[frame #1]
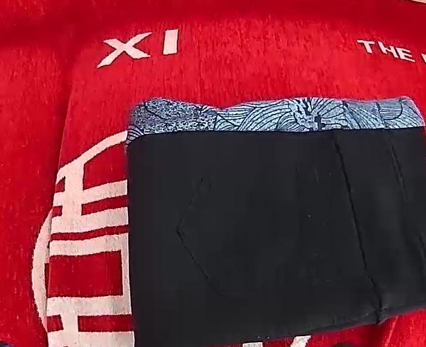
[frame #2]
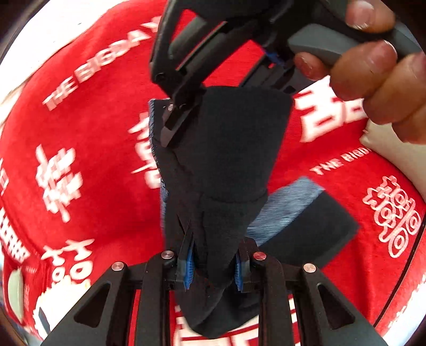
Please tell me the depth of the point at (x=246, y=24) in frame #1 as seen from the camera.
I'd estimate 469 millimeters.

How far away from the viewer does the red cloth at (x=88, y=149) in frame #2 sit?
I'd say 254 millimeters.

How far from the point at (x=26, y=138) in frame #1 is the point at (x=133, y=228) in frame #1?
About 215 millimeters.

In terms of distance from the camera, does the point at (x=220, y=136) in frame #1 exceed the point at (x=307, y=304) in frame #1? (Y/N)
Y

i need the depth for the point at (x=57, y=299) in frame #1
The point at (x=57, y=299) in frame #1 sits about 304 millimeters away.

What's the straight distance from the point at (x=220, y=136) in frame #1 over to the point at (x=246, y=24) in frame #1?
About 250 millimeters apart.

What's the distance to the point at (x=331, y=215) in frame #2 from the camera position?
The camera is 238 millimeters from the point at (x=331, y=215) in frame #2.

